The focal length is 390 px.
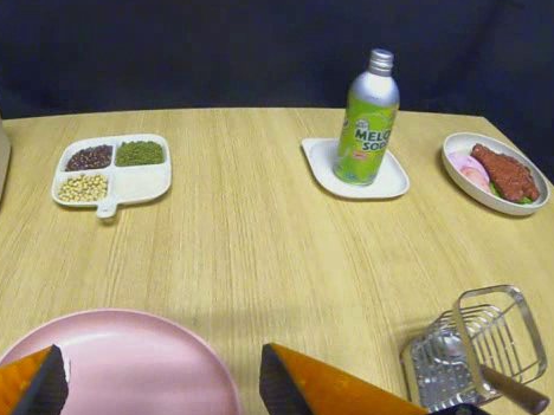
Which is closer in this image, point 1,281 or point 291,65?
point 1,281

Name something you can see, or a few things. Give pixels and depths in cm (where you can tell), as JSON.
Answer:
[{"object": "pink plate", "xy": [136, 403], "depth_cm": 24.6}, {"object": "wooden-handled utensil", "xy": [509, 388]}, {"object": "green bottle", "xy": [367, 120], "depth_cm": 43.4}, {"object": "wire cutlery holder", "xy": [480, 347]}, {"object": "table", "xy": [249, 255], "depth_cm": 39.6}]

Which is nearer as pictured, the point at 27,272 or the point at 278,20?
the point at 27,272

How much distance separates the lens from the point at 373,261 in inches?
16.05

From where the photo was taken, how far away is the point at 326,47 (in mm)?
679

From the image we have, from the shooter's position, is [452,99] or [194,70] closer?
[194,70]

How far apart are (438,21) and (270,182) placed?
550 mm

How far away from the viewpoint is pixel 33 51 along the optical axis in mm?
593

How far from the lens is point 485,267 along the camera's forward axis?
413 millimetres

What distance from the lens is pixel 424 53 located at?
709 mm

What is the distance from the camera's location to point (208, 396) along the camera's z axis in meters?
0.260

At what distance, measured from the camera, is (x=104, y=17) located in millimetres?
574

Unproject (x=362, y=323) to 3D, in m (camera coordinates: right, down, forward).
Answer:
(0.086, 0.121, 0.344)

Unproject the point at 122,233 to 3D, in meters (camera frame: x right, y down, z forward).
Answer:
(-0.167, 0.033, 0.398)

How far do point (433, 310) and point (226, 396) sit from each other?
8.87 inches

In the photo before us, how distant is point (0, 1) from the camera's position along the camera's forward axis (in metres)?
0.497

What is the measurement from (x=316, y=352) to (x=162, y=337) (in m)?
0.132

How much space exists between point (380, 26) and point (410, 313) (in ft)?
1.943
